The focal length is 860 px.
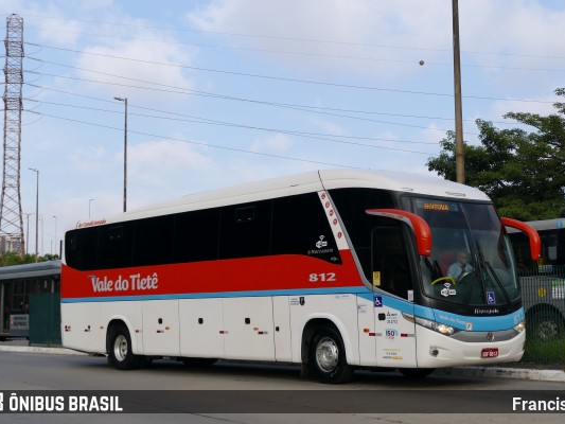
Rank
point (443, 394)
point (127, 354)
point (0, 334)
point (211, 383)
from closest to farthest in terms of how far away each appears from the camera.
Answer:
point (443, 394)
point (211, 383)
point (127, 354)
point (0, 334)

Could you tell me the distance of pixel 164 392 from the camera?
14.4 metres

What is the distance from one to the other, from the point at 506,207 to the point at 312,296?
1887cm

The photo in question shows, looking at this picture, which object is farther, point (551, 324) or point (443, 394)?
point (551, 324)

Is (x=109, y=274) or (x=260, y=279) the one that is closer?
(x=260, y=279)

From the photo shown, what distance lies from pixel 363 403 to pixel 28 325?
25.7m

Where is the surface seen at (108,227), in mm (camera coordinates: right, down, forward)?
(-4139, 366, 20547)

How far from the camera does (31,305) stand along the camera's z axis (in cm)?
3213

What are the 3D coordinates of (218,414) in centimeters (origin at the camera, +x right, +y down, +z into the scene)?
(-83, 266, 1128)

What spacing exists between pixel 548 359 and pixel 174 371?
8167mm

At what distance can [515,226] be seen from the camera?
1556 centimetres

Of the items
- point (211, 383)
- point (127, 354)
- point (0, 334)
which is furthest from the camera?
point (0, 334)

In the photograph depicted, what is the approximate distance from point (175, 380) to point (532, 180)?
20.4 m

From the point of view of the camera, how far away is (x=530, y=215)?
31326 millimetres

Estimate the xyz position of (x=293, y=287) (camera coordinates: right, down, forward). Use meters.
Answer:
(0.19, 1.36, 15.46)

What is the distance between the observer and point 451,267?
1374 centimetres

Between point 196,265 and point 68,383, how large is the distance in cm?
342

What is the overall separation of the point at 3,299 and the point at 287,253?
82.0ft

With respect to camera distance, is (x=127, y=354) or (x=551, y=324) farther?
(x=127, y=354)

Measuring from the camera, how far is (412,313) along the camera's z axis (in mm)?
13435

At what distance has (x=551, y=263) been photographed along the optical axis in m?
22.2

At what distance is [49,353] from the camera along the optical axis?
94.7 feet

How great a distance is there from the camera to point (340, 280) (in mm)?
14584
